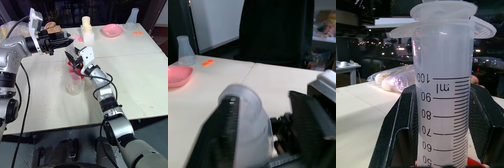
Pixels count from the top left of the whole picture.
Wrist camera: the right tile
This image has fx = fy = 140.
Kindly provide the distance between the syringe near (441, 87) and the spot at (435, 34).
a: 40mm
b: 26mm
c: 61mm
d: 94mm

b

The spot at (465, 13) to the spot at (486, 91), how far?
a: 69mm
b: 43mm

b

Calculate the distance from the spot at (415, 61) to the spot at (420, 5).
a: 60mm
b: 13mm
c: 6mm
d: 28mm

d

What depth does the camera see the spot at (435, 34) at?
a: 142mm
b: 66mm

b

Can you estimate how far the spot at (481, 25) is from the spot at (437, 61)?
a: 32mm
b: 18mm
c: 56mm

a

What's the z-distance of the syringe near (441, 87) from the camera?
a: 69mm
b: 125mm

a

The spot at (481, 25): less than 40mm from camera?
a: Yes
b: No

b

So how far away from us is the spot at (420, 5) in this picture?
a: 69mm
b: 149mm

a

